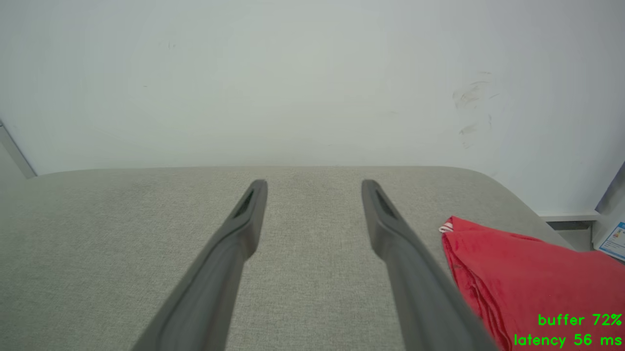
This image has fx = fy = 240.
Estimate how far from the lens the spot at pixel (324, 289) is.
0.253 m

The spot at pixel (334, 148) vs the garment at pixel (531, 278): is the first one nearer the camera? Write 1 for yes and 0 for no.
0

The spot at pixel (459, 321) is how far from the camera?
0.054 m

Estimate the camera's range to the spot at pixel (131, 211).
0.377 m

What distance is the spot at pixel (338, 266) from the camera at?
0.276 m

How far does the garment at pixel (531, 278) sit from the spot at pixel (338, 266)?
0.195 m

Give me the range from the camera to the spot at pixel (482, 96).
0.589 m

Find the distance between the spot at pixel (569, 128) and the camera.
0.609 m

